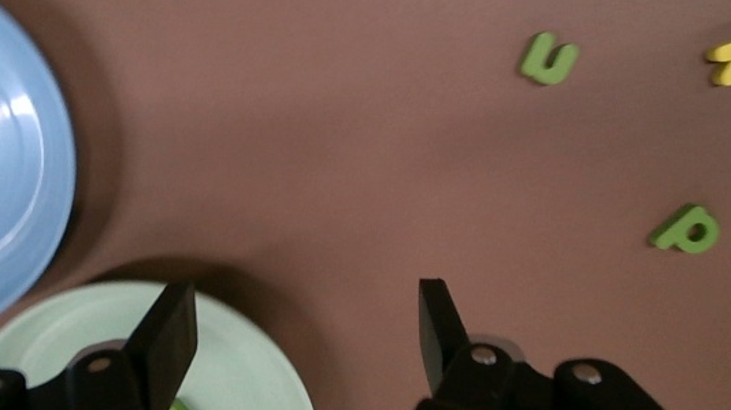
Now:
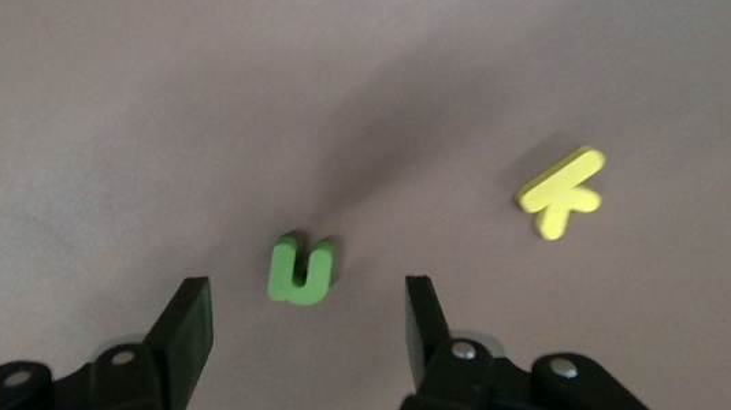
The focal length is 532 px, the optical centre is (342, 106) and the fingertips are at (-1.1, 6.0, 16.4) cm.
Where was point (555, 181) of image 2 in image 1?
out of view
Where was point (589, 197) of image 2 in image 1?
out of view
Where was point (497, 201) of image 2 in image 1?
[688, 53]
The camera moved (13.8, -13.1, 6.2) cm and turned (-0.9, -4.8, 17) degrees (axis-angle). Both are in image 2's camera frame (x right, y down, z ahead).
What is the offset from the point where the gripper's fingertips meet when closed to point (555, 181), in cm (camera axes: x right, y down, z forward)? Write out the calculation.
Match in image 1: out of view, so can't triangulate
Depth ≈ 19.5 cm
Right of the camera = (x − centre x) × depth ÷ focal length = (555 − 342) × 19.5 ÷ 532 = 7.8 cm
Down from the camera = (y − centre y) × depth ÷ focal length = (181 − 106) × 19.5 ÷ 532 = 2.7 cm
Offset = (right, down, depth) − fingertips = (7.8, 2.7, 19.5) − (-1.1, 6.0, 16.4) = (8.9, -3.3, 3.1) cm
Would the fingertips close on that exact spot? no
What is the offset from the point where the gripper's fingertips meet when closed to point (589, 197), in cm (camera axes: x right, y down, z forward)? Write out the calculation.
Match in image 1: out of view, so can't triangulate
Depth ≈ 19.5 cm
Right of the camera = (x − centre x) × depth ÷ focal length = (589 − 342) × 19.5 ÷ 532 = 9.1 cm
Down from the camera = (y − centre y) × depth ÷ focal length = (197 − 106) × 19.5 ÷ 532 = 3.3 cm
Offset = (right, down, depth) − fingertips = (9.1, 3.3, 19.5) − (-1.1, 6.0, 16.4) = (10.2, -2.7, 3.1) cm
Would the fingertips close on that exact spot? no
